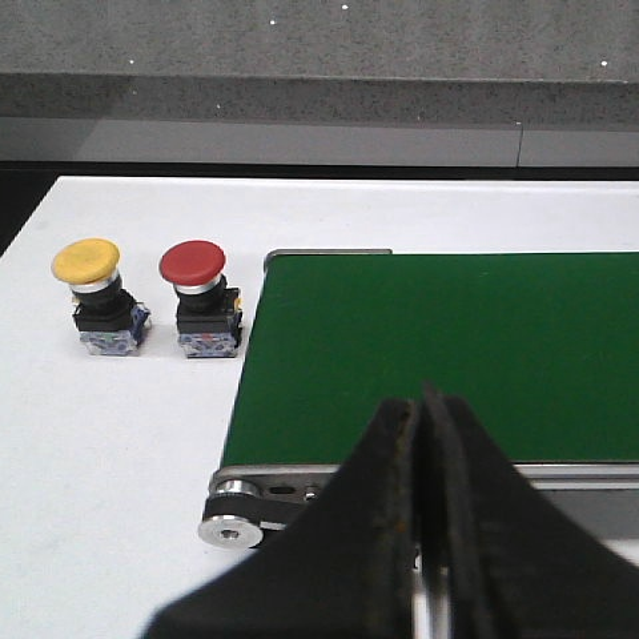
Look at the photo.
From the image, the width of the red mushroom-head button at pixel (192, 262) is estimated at 3.7 cm.
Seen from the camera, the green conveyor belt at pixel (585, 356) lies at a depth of 34.7 cm.
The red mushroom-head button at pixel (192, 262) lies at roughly 39.4 cm from the camera.
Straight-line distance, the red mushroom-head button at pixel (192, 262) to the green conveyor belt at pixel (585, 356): 23.5 cm.
